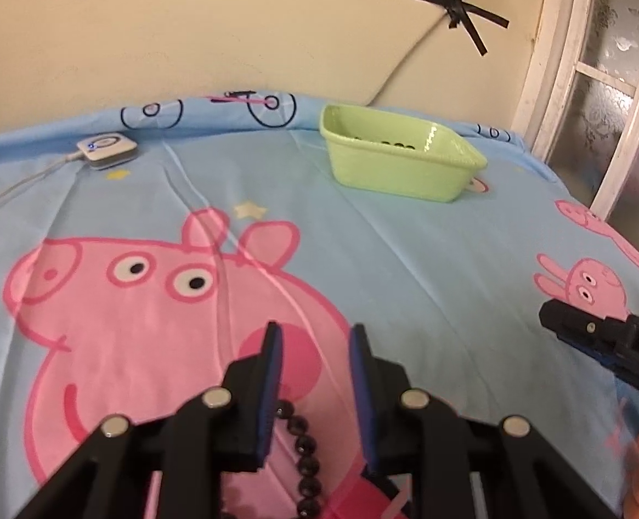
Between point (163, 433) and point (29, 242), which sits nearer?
point (163, 433)

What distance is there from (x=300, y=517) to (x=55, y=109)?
0.498m

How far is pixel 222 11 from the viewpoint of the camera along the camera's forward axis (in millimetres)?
334

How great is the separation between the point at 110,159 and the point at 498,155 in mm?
594

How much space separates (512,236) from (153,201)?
1.116ft

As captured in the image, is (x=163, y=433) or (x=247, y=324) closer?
(x=163, y=433)

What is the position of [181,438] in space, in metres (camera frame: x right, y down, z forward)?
(-0.028, 0.037, 0.059)

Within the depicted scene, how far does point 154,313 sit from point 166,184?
6.21 inches

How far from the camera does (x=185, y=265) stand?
0.207m

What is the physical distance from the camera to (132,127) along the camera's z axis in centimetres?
34.9

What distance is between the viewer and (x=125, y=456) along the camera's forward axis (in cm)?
5.2

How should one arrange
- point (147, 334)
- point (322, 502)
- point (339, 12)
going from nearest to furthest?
point (322, 502)
point (147, 334)
point (339, 12)

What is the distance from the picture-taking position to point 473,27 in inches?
17.89

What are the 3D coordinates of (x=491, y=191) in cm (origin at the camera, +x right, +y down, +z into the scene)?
(22.3, -8.7, 39.2)

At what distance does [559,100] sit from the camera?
1.761 feet

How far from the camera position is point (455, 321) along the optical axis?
202 millimetres

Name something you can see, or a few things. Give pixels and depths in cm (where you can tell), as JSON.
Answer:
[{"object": "green basket", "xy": [396, 172], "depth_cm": 31.0}, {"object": "bedsheet", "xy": [419, 260], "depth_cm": 24.8}, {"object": "black bead bracelet", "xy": [303, 480]}]

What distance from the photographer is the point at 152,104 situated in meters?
0.352
